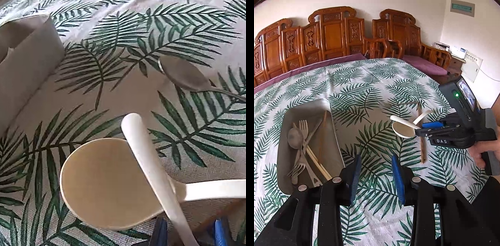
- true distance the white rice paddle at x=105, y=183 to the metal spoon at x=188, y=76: 0.117 metres
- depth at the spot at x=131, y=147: 0.133 metres
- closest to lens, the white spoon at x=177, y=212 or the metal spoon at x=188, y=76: the white spoon
